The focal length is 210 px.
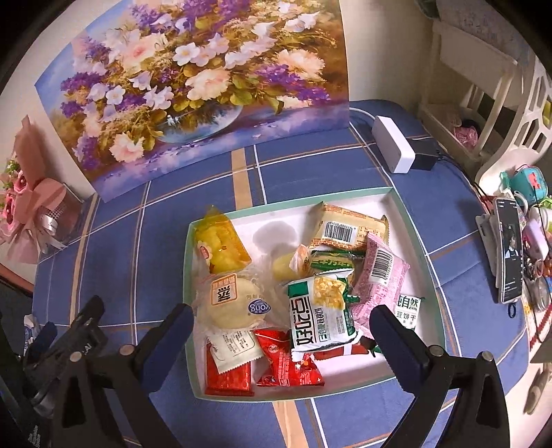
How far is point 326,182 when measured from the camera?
313 mm

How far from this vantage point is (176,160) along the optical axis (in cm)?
36.5

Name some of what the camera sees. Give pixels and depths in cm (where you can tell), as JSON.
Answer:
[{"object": "green-white corn pack", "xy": [321, 310], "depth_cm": 16.5}, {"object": "phone", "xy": [509, 255]}, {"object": "shallow green-rimmed white box", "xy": [404, 210], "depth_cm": 24.4}, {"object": "white adapter", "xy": [393, 148], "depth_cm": 28.2}, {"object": "pink pack", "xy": [380, 276], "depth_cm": 18.6}, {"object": "yellow pack", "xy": [221, 245], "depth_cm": 23.8}]

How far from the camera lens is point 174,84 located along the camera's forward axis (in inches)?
9.68

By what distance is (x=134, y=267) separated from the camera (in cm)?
30.0

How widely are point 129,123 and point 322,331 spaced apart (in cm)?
44.5

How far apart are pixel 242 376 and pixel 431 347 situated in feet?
0.673

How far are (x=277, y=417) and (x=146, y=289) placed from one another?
261mm

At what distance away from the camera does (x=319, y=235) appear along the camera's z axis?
0.800 feet

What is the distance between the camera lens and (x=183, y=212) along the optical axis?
0.330 metres

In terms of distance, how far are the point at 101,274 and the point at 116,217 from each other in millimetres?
130

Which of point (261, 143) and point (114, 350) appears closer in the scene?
point (114, 350)

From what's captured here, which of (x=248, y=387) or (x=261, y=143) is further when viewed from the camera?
(x=261, y=143)

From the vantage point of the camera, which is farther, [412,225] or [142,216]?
[142,216]

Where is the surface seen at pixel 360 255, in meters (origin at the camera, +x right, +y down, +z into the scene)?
(0.094, 0.016, 0.234)

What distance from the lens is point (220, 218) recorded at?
0.258m

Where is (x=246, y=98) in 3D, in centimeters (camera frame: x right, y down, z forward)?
(-5.7, -24.7, 29.9)

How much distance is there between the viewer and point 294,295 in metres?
0.178
